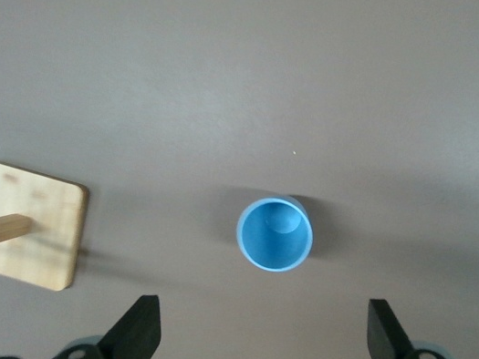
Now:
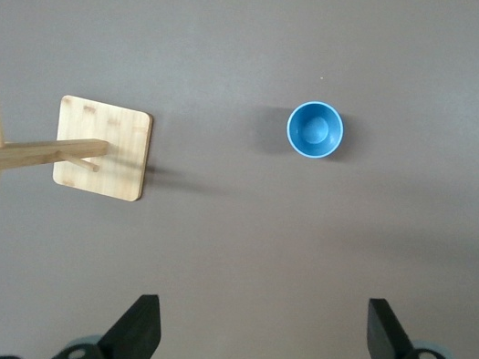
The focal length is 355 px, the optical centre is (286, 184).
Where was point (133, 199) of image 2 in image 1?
[60, 288]
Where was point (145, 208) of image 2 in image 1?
[74, 299]
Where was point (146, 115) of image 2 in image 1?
[78, 188]
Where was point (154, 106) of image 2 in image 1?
[89, 177]
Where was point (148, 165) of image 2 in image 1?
[80, 247]
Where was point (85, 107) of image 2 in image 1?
[5, 176]
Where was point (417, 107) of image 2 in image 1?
[413, 193]
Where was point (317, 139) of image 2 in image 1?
[287, 228]
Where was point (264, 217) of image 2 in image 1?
[219, 318]
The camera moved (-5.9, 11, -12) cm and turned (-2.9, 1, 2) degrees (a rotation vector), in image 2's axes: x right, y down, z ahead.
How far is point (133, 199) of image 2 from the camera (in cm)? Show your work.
Match in image 1: (60, 288)
Lens distortion: small
With the camera's turn undone = (60, 288) rotated by (2.9, -1, -2) degrees = (58, 278)
Disparity in y = 278 - 199 = 79 px
Pixels from centre = 278 - 184 = 94 px
Depth = (focal length · move down - pixels from centre · move ahead) / disparity = (355 · 11 - 94 · (-12)) / 79 = (3905 - (-1128)) / 79 = 5033 / 79 = 63.7 cm
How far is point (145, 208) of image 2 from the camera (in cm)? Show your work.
Match in image 1: (74, 299)
Lens distortion: small
With the camera's turn undone = (74, 299) rotated by (2.9, -1, -2) degrees = (73, 288)
Disparity in y = 288 - 208 = 80 px
Pixels from centre = 288 - 184 = 104 px
Depth = (focal length · move down - pixels from centre · move ahead) / disparity = (355 · 11 - 104 · (-12)) / 80 = (3905 - (-1248)) / 80 = 5153 / 80 = 64.4 cm
